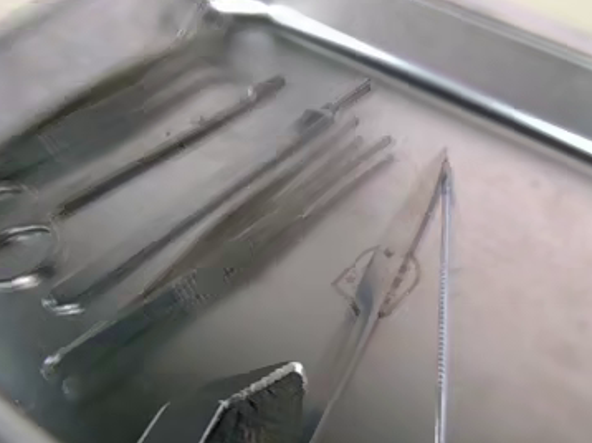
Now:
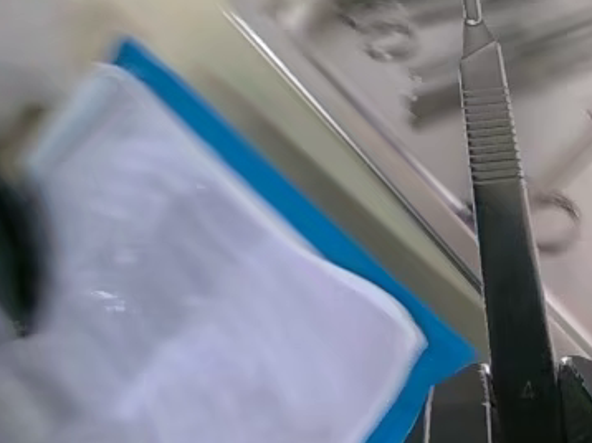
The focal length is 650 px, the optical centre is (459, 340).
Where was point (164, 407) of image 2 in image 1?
out of view
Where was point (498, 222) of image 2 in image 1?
moved
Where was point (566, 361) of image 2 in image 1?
on the gripper
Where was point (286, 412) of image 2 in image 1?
out of view
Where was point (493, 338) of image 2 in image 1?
on the gripper
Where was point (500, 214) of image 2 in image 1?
moved
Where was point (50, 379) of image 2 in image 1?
out of view
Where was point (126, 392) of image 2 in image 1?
out of view
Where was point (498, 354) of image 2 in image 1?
on the gripper
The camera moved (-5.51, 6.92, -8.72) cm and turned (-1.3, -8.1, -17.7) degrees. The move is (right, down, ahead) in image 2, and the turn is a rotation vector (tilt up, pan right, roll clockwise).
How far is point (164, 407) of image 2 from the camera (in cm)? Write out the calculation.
Match in image 1: out of view, so can't triangulate
Depth ≈ 18.7 cm
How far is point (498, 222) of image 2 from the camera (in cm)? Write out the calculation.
Match in image 1: it moved, so can't triangulate
Depth ≈ 10.5 cm
